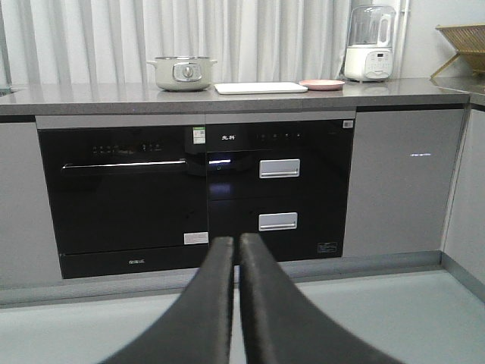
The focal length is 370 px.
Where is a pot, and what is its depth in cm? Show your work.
Position in the image: (177, 73)
Endpoints: (155, 73), (211, 73)
Size in pixels = 211 - 155 = 56 px
Physical size ≈ 23.2 cm
Depth = focal length * physical size / size in pixels = 370 * 23.2 / 56 = 153.3 cm
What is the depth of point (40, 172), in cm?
137.2
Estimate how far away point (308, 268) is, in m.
1.69
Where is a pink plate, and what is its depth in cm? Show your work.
Position in the image: (320, 85)
Endpoints: (301, 84), (342, 84)
Size in pixels = 342 - 301 = 41 px
Physical size ≈ 17.4 cm
Depth = focal length * physical size / size in pixels = 370 * 17.4 / 41 = 157.0 cm
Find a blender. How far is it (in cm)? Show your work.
Position in the image: (369, 43)
Endpoints: (348, 41), (392, 44)
Size in pixels = sqrt((392 - 348)^2 + (44 - 41)^2) = 44 px
Physical size ≈ 21.7 cm
Depth = focal length * physical size / size in pixels = 370 * 21.7 / 44 = 182.5 cm
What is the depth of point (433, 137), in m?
1.55
